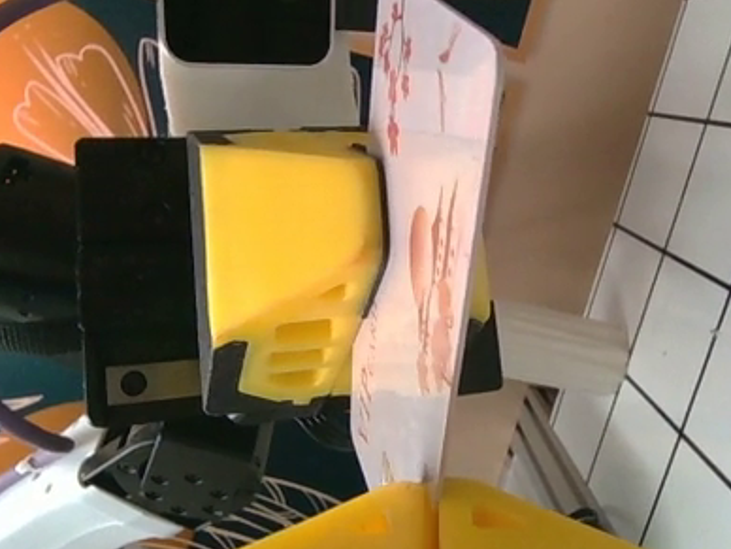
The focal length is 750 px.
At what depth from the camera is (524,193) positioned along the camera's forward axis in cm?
70.8

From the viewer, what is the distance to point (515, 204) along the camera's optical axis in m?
0.711

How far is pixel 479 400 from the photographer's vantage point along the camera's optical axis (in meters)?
0.781

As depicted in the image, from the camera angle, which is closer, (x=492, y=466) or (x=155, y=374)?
(x=155, y=374)

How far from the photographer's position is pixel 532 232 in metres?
0.717

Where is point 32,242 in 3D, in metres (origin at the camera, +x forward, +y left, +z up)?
(0.237, 0.103, 0.010)

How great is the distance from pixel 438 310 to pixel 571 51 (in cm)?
65.1

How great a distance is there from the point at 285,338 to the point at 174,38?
8.9 centimetres

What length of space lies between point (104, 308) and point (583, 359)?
18.09 inches

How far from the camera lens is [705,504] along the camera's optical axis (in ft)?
1.416

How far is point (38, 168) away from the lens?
247 millimetres

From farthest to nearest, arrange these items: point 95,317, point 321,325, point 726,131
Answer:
point 726,131 > point 95,317 > point 321,325

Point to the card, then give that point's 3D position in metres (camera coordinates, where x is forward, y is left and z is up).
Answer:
(426, 238), at (0.092, -0.008, 0.004)

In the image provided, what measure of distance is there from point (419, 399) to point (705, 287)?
445mm

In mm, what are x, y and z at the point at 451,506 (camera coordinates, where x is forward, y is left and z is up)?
(81, -9, -25)

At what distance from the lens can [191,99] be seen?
18.2 centimetres

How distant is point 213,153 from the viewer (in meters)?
0.122

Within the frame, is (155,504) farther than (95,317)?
Yes
